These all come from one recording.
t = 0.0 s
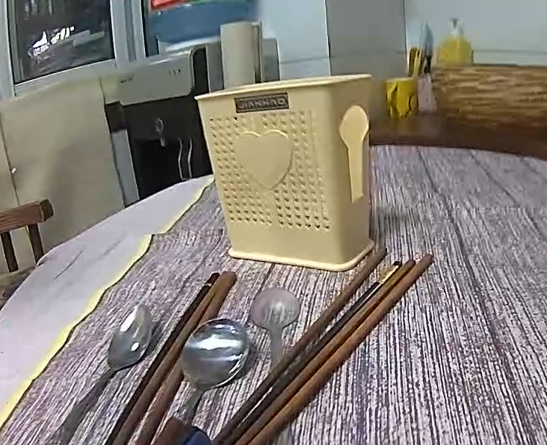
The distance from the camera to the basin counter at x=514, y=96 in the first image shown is 77 cm.
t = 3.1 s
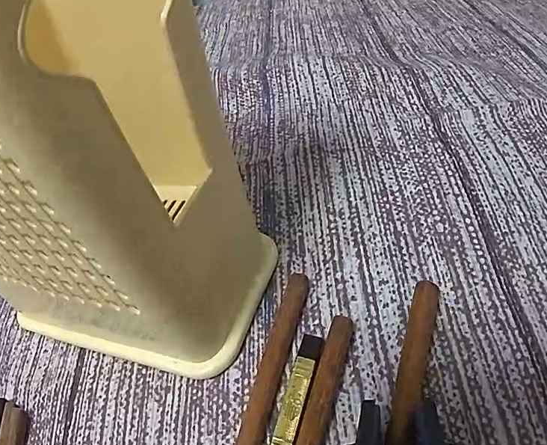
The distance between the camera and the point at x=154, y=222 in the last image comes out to 12 cm.
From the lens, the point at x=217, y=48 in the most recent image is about 37 cm away.
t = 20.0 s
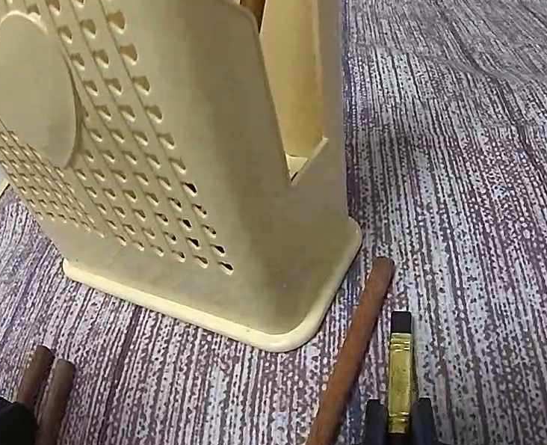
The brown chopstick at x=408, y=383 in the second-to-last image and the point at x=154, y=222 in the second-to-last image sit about 8 cm from each other.
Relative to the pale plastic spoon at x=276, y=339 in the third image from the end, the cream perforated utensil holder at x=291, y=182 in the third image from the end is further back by 8 cm.
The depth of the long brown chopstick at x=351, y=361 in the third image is 13 cm.
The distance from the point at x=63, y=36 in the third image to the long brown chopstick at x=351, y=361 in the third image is 12 cm.
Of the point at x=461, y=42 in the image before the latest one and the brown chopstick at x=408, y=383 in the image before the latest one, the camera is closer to the brown chopstick at x=408, y=383 in the image before the latest one.
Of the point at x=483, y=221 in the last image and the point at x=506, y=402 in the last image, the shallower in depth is the point at x=506, y=402 in the last image.
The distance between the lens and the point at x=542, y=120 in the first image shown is 78 cm.
